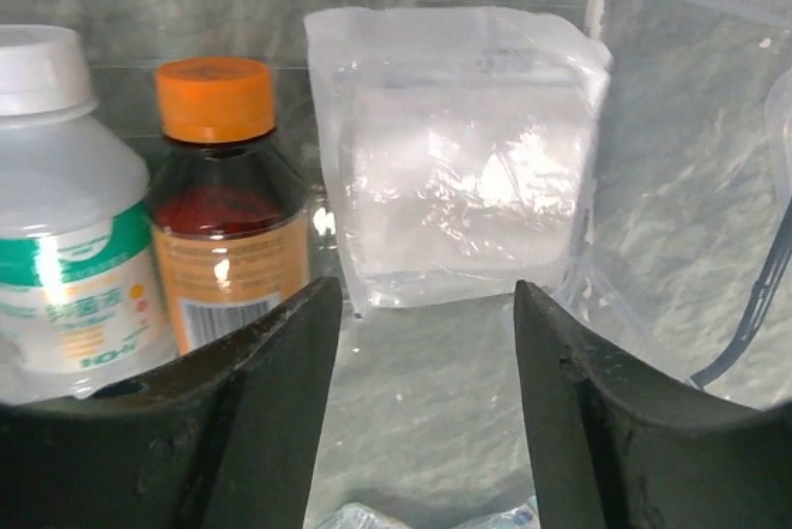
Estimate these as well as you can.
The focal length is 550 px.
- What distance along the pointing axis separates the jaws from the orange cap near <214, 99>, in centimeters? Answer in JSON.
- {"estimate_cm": 3.0}
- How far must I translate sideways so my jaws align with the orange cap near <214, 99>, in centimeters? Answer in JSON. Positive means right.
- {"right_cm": -6.1}
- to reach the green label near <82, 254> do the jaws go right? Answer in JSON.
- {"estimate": false}
